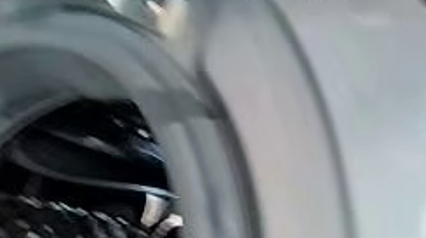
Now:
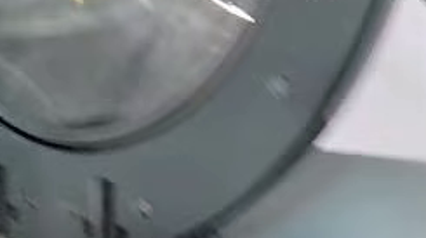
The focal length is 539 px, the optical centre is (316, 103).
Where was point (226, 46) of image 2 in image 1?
out of view
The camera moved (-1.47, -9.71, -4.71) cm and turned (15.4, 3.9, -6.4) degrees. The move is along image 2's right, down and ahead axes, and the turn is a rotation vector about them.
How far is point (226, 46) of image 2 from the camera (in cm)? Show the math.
In image 1: out of view, so can't triangulate
Estimated depth ≈ 28.5 cm
